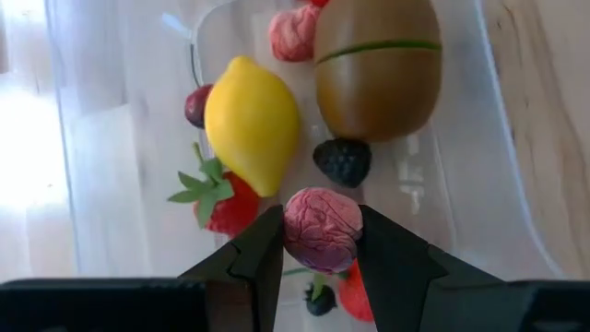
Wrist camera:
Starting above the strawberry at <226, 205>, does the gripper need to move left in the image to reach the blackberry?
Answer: no
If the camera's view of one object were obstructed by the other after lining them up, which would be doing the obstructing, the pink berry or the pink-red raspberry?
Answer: the pink-red raspberry
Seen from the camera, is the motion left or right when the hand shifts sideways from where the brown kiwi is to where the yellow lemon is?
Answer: left
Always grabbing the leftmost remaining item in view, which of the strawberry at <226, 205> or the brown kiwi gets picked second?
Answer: the brown kiwi
